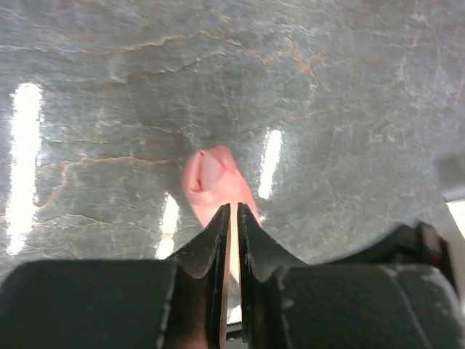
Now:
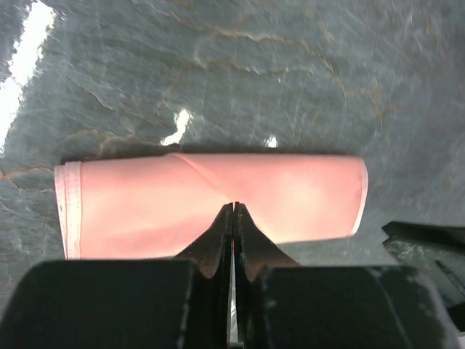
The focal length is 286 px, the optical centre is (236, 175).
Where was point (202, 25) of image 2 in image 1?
[107, 49]
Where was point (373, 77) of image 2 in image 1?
[284, 38]
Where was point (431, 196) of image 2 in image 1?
[401, 126]
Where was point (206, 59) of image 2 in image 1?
[123, 75]
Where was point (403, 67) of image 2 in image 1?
[311, 19]
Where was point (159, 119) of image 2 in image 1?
[103, 137]
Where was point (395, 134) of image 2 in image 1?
[332, 80]
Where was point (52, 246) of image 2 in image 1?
hidden
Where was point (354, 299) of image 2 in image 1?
on the gripper
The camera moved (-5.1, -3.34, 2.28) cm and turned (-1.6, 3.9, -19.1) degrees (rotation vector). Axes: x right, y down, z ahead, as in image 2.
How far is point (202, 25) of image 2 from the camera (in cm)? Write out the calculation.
Match in image 1: (107, 49)
Lens distortion: small
Corrected for the turn = (107, 49) rotated by (1.6, -3.9, 19.1) degrees = (134, -5)
Disparity in x = 134 - 202 = -68 px
Pixels from centre = 134 - 236 = -102 px
Depth = (focal length * move right - pixels from centre * move ahead) / disparity = (286 * (-5.1) - (-102) * 2.28) / (-68) = (-1458.6 - (-232.56)) / (-68) = -1226.04 / (-68) = 18.0 cm
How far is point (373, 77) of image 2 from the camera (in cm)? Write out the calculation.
Match in image 1: (284, 38)
Lens distortion: small
Corrected for the turn = (284, 38) rotated by (1.6, -3.9, 19.1) degrees = (308, 50)
Disparity in x = 308 - 373 = -65 px
Pixels from centre = 308 - 236 = 72 px
Depth = (focal length * move right - pixels from centre * move ahead) / disparity = (286 * (-5.1) - 72 * 2.28) / (-65) = (-1458.6 - 164.16) / (-65) = -1622.76 / (-65) = 25.0 cm
